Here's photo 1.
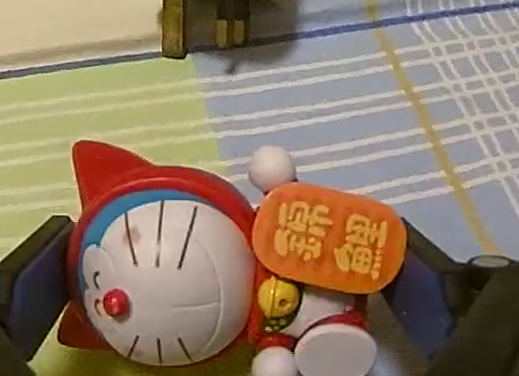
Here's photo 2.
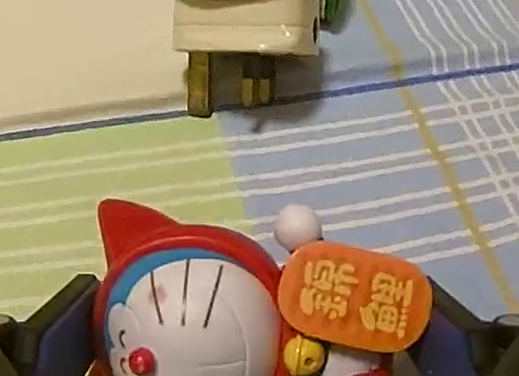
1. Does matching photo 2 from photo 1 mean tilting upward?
yes
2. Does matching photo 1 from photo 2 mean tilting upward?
no
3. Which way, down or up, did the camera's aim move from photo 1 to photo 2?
up
